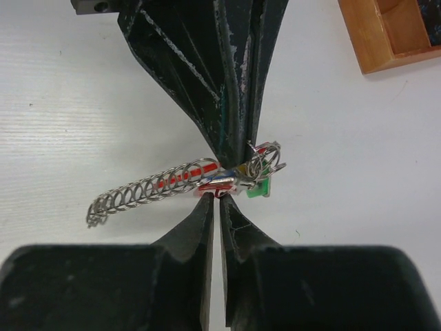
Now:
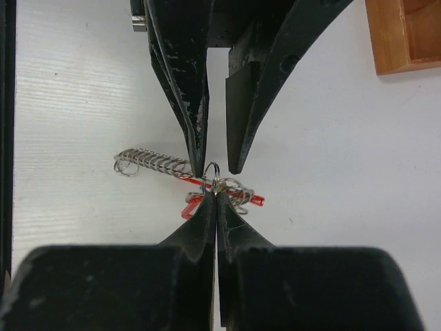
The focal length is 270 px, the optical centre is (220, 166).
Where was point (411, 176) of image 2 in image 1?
[414, 171]
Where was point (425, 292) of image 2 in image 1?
out of view
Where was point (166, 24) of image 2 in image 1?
moved
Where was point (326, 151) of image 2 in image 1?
[324, 155]
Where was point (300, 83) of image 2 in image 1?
[288, 90]
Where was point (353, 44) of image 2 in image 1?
[335, 46]
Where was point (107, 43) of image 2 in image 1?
[84, 68]
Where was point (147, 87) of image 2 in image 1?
[130, 108]
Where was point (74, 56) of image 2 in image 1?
[49, 85]
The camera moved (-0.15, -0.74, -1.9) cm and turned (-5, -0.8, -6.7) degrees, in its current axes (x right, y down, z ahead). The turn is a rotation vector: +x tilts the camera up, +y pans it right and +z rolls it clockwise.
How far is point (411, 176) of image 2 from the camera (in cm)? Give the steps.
Match in image 1: (414, 171)
Lens distortion: small
Corrected for the turn = (414, 171) rotated by (5, 0.8, 6.7) degrees = (419, 170)
Shift in x = 419 - 411 = 8 px, too small to triangulate
Depth by eye ≈ 42.9 cm
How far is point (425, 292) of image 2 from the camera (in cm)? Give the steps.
Match in image 1: out of view, so can't triangulate
Depth by eye ≈ 44.4 cm
